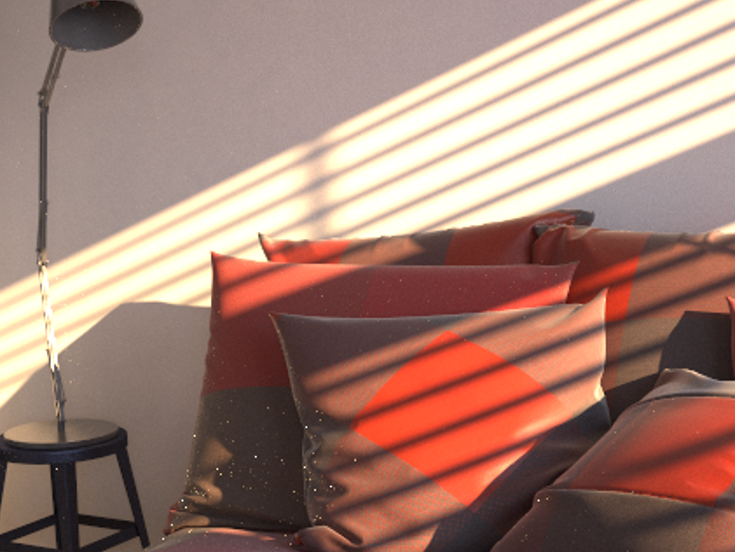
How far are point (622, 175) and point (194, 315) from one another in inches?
45.7

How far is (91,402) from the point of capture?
13.3ft

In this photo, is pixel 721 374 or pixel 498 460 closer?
pixel 498 460

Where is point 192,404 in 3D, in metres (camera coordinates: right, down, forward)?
(-0.44, 0.32, 3.88)

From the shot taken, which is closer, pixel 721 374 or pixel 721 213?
pixel 721 374

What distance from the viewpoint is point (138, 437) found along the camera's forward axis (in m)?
3.98

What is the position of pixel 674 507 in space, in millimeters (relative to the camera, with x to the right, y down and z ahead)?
(421, 319, 2166)

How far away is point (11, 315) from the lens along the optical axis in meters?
4.15

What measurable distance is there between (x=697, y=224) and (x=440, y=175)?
582 millimetres

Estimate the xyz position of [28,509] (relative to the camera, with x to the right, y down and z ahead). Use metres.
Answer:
(-0.93, 0.64, 4.20)

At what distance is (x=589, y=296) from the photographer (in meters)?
2.95

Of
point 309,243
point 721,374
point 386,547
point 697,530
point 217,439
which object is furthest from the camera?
point 309,243

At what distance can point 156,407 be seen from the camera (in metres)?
3.94

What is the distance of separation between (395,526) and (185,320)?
1.45 m

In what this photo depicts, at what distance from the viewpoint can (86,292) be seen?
400 centimetres

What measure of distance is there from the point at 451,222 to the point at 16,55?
133 cm

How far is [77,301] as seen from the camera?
4022 millimetres

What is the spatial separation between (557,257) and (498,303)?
206 mm

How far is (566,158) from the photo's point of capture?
3315 millimetres

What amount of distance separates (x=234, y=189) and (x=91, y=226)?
0.46m

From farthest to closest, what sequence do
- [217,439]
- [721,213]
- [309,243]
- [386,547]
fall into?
[309,243] > [721,213] > [217,439] > [386,547]

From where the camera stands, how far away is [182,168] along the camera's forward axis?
381 cm
